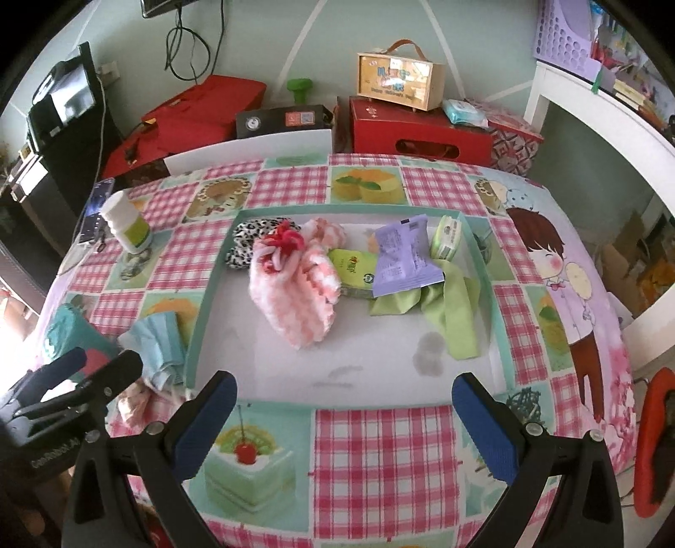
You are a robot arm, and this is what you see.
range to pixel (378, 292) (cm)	22.5
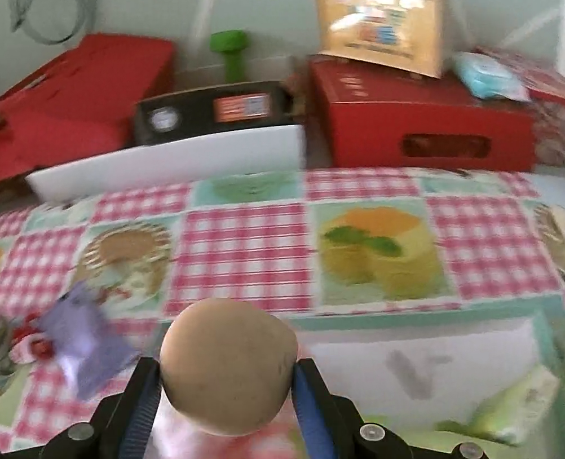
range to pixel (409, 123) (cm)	42.5
